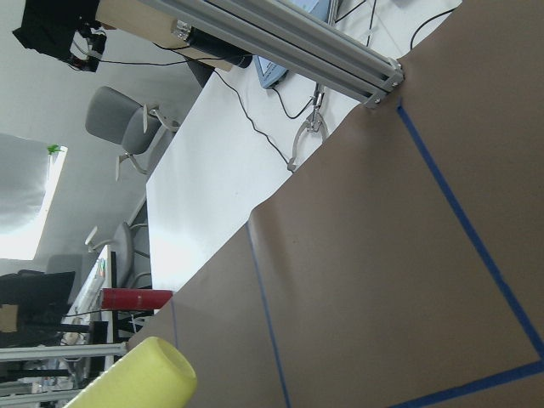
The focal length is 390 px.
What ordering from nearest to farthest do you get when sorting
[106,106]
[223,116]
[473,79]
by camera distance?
[473,79]
[223,116]
[106,106]

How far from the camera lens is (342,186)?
0.610 meters

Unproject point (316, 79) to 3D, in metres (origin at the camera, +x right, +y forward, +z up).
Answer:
(0.056, 0.504, 0.158)

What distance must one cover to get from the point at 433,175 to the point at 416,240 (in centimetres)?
8.4

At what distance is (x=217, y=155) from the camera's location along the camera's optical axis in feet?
3.976

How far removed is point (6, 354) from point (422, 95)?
125.2 centimetres

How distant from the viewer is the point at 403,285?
19.56 inches

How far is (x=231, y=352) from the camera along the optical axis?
31.28 inches

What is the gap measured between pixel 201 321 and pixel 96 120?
6.519 ft

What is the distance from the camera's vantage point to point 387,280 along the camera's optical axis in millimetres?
518

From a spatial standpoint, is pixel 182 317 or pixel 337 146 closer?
pixel 337 146

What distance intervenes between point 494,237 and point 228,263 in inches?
21.99

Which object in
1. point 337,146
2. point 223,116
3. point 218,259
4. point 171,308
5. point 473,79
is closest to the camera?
point 473,79

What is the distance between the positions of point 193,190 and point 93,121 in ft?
5.021

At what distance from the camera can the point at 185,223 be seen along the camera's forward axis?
132.8cm

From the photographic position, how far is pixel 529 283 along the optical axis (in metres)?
0.384

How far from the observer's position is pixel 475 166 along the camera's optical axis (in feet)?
1.457

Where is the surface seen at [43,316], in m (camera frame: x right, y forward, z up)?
(-1.137, 1.944, -0.565)

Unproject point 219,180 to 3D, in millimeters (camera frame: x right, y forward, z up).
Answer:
(-159, 1172, 66)

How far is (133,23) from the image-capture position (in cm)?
103.7

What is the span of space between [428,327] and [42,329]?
200.0cm

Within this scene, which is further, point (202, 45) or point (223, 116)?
point (223, 116)

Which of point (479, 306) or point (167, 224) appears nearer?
point (479, 306)
